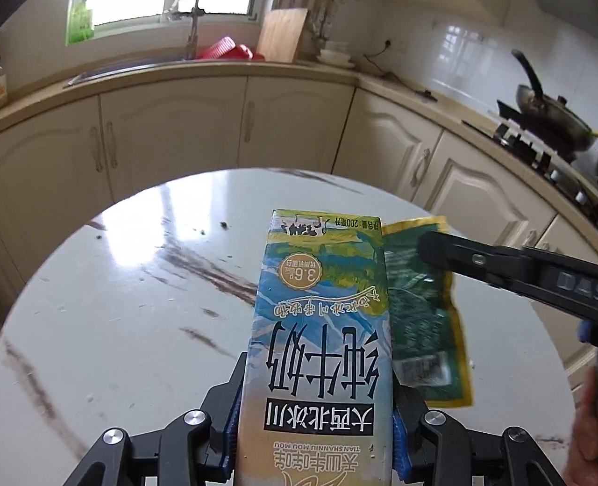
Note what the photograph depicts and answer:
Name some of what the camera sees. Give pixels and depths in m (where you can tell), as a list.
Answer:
- pan [550, 117]
- round marble table [124, 318]: 0.171 m
- wrapper [428, 327]: 0.129 m
- sink [124, 67]

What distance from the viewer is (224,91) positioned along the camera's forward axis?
0.626 meters

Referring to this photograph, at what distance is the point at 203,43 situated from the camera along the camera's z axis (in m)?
0.845

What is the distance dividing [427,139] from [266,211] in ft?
2.095

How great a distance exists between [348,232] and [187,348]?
11.9 cm

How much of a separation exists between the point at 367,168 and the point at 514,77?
791 mm

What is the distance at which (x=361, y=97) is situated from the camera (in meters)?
0.883

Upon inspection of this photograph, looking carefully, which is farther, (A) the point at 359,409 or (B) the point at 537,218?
(B) the point at 537,218

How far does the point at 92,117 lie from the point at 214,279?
1.748ft

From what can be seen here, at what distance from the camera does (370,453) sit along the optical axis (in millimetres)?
70

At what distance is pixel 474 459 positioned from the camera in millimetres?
55

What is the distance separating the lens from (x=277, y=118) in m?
0.762

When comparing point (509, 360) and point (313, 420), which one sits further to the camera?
point (509, 360)

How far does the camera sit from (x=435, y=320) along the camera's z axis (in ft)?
0.427

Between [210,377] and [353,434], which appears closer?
[353,434]

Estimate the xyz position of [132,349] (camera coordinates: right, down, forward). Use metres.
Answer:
(-0.104, 0.061, 0.156)

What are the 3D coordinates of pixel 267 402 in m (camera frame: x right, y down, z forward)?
(-0.010, 0.048, 0.082)

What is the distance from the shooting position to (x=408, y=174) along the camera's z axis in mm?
825
